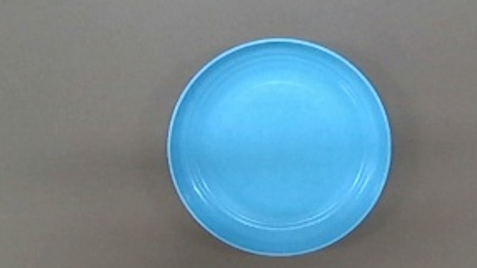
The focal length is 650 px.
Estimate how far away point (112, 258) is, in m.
0.61
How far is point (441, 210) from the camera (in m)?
0.61
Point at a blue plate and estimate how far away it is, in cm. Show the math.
Pixel: (281, 129)
Endpoints: (169, 147), (391, 147)
Size in pixels = 391 - 169 = 222 px
Real size ~ 19.7 cm
Depth = focal length * real size / size in pixels = 650 * 19.7 / 222 = 57.7 cm
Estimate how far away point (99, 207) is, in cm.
60.1
